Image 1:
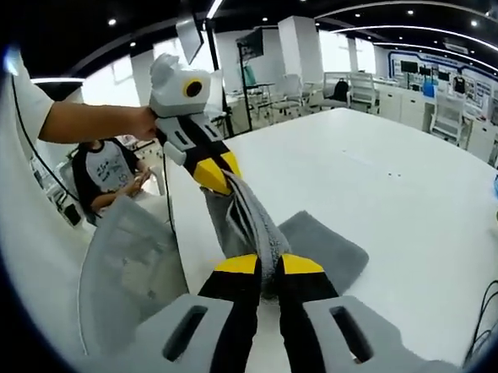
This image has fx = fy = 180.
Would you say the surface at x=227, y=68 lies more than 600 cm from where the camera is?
No.
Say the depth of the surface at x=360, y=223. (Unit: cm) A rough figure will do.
Roughly 32 cm.
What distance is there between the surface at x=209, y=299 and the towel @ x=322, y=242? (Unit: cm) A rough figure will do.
About 30 cm, straight-line.
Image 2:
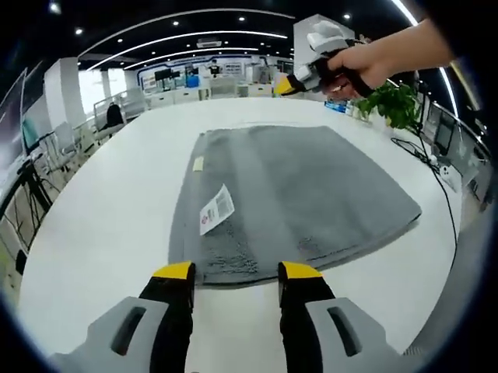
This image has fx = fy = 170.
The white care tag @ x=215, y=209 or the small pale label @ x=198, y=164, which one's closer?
the white care tag
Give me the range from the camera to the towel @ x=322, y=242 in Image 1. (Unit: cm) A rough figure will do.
That's 32 cm.
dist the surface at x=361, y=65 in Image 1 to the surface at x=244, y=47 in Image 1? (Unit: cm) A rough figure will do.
555 cm
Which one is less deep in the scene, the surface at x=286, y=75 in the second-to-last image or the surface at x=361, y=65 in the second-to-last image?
Pretty sure it's the surface at x=286, y=75 in the second-to-last image.
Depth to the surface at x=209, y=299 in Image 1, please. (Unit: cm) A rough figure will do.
That's 6 cm.
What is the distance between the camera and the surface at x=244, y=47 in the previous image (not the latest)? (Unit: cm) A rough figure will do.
Approximately 162 cm.
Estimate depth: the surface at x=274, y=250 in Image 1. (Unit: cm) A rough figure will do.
Maybe 12 cm.
